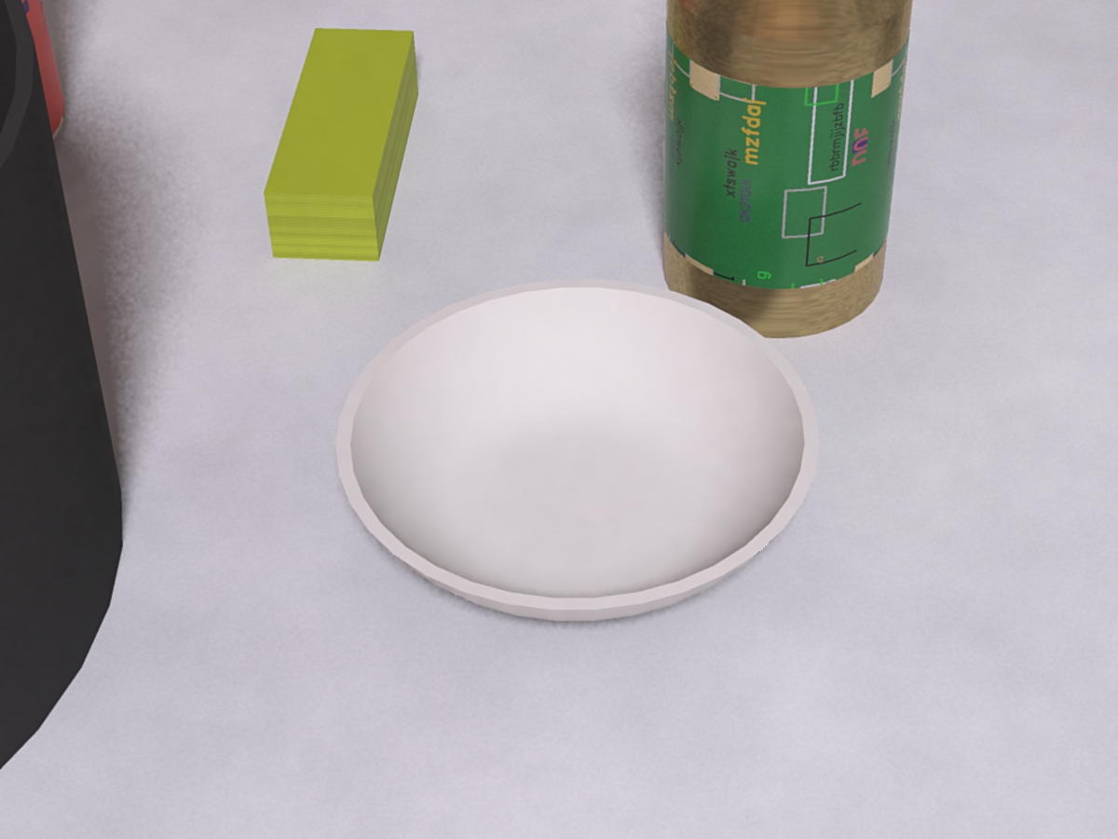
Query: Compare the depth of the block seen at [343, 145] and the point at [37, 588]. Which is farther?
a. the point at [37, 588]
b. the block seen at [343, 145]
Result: b.
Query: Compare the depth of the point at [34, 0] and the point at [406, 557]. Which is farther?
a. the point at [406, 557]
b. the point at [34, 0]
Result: b.
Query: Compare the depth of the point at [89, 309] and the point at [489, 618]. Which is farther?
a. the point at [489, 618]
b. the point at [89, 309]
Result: b.
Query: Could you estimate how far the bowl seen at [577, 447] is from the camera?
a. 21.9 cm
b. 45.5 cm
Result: b.
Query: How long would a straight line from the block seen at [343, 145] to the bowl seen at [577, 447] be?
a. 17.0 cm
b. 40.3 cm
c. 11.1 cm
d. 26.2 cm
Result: c.
